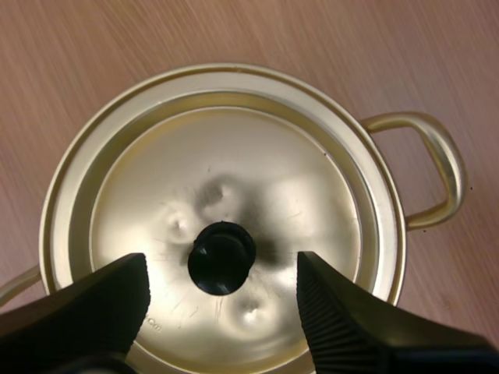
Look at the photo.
- The black knob at (223, 257) width, in cm? Reply in plain English.
- Around 2.4 centimetres, I'd say.
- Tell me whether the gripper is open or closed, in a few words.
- The gripper is open.
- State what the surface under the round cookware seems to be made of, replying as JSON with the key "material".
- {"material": "wood"}
- distance camera the black knob at (223, 257)
[cm] Reply in plain English.
- Estimated at 11.8 centimetres.
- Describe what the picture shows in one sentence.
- A gold-coloured metal pot with side handles and a black-knobbed lid sits on a wood-look surface, seen from above with dark gripper fingers at the bottom edge.
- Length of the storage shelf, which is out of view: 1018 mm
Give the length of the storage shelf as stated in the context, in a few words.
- 1018 mm
